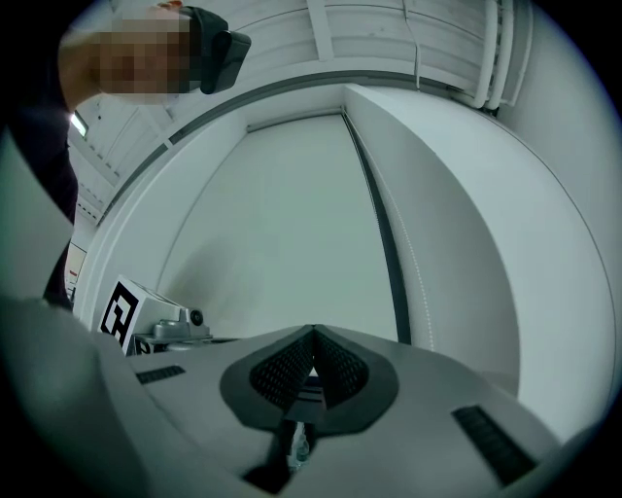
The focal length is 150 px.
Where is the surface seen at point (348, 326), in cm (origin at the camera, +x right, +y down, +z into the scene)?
(7.3, 15.2, 26.8)

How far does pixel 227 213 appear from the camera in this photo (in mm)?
483

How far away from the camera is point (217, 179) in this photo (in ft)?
2.088

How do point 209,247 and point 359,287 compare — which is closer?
point 359,287

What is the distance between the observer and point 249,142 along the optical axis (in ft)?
2.652

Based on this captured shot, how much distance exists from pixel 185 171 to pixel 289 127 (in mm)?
711

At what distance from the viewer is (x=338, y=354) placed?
7.6 centimetres

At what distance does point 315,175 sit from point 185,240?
1.828 ft

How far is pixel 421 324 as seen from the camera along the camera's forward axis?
217 mm

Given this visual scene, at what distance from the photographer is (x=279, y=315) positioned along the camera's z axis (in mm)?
299

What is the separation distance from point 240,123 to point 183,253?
105.9 cm

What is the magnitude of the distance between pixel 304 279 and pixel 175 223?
60.2 cm

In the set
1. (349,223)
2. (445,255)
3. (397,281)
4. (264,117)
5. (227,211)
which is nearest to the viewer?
(445,255)

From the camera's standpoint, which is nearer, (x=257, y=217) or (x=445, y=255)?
(x=445, y=255)

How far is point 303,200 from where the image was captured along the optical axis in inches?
17.59

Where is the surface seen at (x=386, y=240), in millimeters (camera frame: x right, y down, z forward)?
(190, -23, 350)

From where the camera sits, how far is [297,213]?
1.396ft
